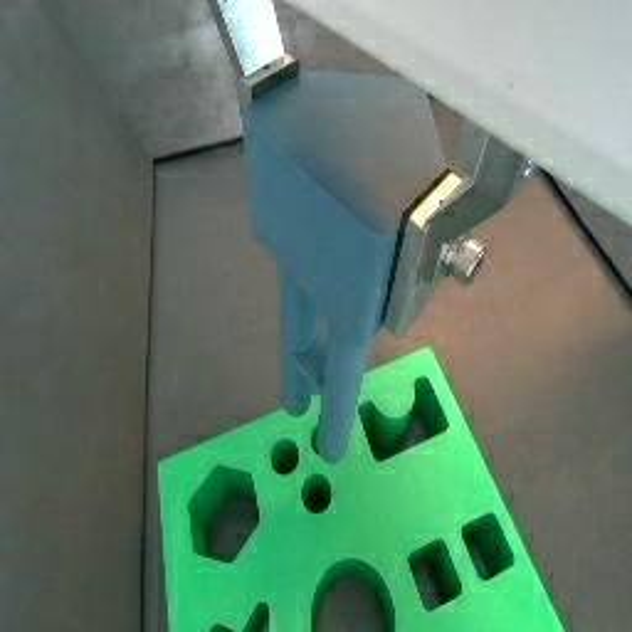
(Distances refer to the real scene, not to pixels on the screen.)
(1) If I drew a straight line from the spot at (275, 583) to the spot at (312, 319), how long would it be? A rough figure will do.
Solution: ~15 cm
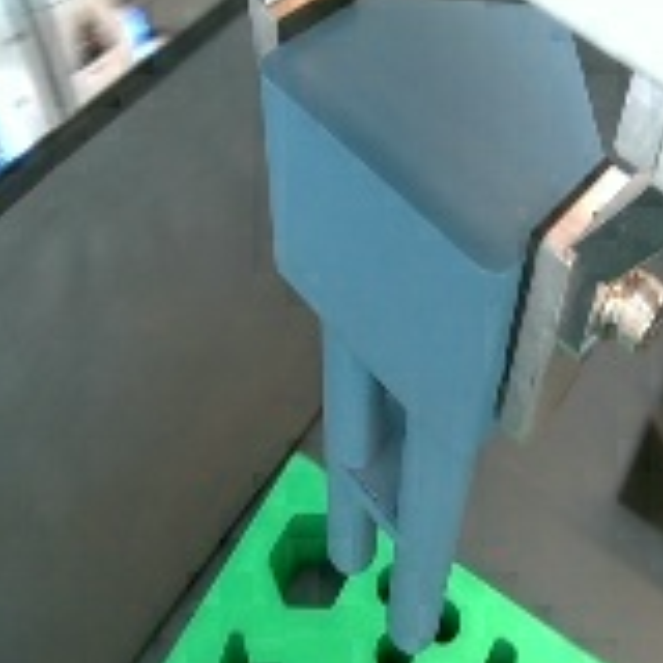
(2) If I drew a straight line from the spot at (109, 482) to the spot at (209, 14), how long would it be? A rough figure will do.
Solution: ~26 cm
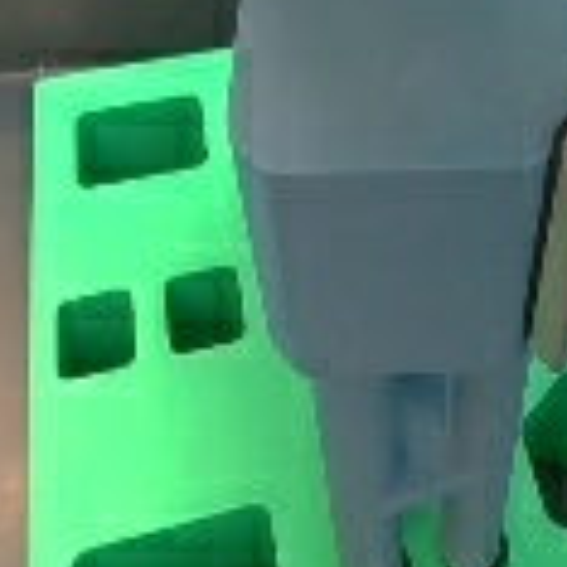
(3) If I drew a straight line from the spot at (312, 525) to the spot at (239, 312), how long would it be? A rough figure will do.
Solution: ~8 cm
